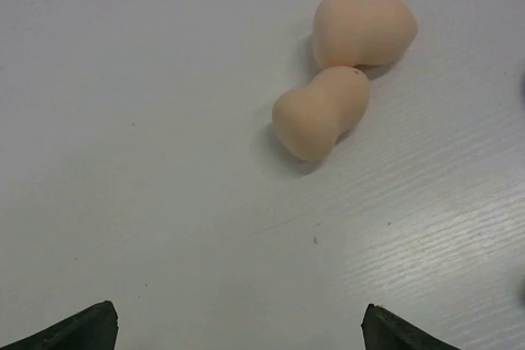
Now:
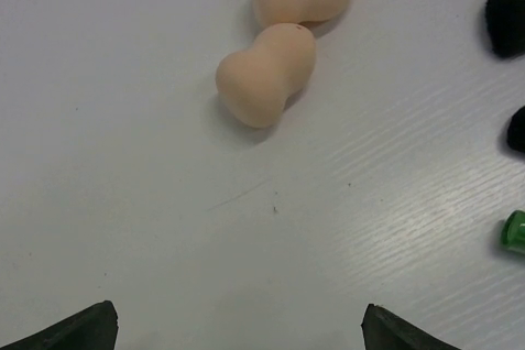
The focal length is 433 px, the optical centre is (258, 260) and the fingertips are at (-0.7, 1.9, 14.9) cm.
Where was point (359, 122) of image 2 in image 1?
[403, 165]
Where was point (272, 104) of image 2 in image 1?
[323, 140]
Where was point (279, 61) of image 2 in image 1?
[333, 101]
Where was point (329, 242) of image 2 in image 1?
[364, 277]
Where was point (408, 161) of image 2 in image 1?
[447, 206]
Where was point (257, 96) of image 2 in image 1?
[309, 132]
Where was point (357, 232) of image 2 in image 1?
[391, 270]
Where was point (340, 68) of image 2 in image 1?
[389, 111]
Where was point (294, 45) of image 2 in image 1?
[350, 88]
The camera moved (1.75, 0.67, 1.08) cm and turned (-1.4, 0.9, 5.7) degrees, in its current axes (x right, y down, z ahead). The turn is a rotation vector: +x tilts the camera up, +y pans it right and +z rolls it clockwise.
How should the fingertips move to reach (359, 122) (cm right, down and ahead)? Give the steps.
Same point in image 1: (403, 165)
Lens distortion: small
Without the rotation = (403, 165) rotated by (1.4, -0.9, -5.7) degrees = (386, 141)
Disparity in x = 386 - 359 = 27 px
Pixels from centre = 386 - 258 = 128 px
Depth = (focal length * move right - pixels from centre * move ahead) / disparity = (433 * 1.75 - 128 * 1.08) / 27 = (757.75 - 138.24) / 27 = 619.51 / 27 = 22.9 cm
Right of the camera = (x - centre x) * depth / focal length = (359 - 258) * 22.9 / 433 = 5.3 cm
Down from the camera = (y - centre y) * depth / focal length = (122 - 260) * 22.9 / 433 = -7.3 cm
Offset = (right, down, depth) - fingertips = (5.3, -7.3, 22.9) - (-0.7, 1.9, 14.9) = (6.0, -9.2, 8.0) cm
Would the fingertips close on that exact spot? no
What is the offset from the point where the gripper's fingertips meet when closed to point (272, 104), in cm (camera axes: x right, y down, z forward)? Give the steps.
Same point in image 1: (323, 140)
Lens distortion: small
Without the rotation = (323, 140) rotated by (1.4, -0.9, -5.7) degrees = (304, 123)
Disparity in x = 304 - 272 = 32 px
Pixels from centre = 304 - 258 = 46 px
Depth = (focal length * move right - pixels from centre * move ahead) / disparity = (433 * 1.75 - 46 * 1.08) / 32 = (757.75 - 49.68) / 32 = 708.07 / 32 = 22.1 cm
Right of the camera = (x - centre x) * depth / focal length = (272 - 258) * 22.1 / 433 = 0.7 cm
Down from the camera = (y - centre y) * depth / focal length = (104 - 260) * 22.1 / 433 = -8.0 cm
Offset = (right, down, depth) - fingertips = (0.7, -8.0, 22.1) - (-0.7, 1.9, 14.9) = (1.4, -9.9, 7.2) cm
Would the fingertips close on that exact spot? no
